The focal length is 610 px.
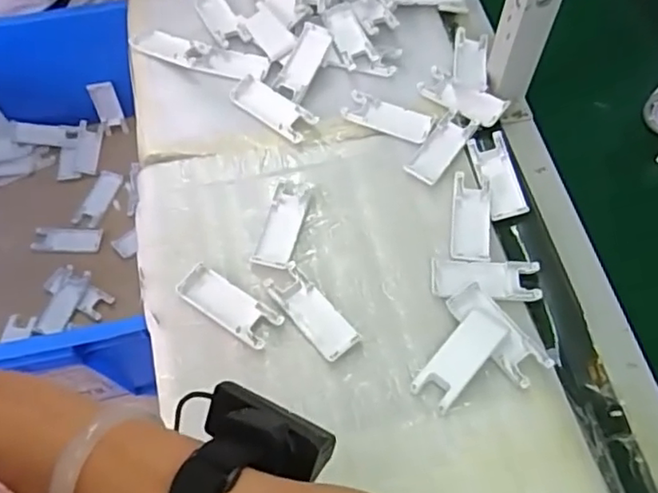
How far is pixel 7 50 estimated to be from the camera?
890 mm

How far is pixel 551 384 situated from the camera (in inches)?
21.23

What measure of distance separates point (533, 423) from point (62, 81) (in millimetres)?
834

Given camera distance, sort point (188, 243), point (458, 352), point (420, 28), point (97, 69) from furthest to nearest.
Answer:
point (97, 69)
point (420, 28)
point (188, 243)
point (458, 352)

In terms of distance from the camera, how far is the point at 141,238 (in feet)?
2.071

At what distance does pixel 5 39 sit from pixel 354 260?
2.104ft

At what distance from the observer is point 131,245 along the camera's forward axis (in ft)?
3.057

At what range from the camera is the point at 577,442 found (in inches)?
20.23

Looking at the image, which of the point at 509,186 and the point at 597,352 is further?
the point at 509,186

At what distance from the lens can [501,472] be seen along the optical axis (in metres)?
0.505

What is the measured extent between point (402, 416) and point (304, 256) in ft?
0.607

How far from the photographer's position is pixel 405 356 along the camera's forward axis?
1.856 ft

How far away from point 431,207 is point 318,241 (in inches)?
4.93

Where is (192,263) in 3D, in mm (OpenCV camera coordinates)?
(-137, 17, 606)

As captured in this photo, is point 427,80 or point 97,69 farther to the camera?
point 97,69

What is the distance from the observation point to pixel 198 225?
63.6 centimetres

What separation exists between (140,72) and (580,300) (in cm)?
56.3

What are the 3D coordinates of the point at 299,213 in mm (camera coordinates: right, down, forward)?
(-32, -35, 642)

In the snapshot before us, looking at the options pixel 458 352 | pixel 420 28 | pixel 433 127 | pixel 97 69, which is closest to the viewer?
pixel 458 352

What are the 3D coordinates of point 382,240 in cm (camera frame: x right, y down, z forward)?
(5.5, -0.6, 62.5)

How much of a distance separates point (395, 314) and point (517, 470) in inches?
6.77

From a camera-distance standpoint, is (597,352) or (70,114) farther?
(70,114)

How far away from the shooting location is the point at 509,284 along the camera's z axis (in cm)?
59.6
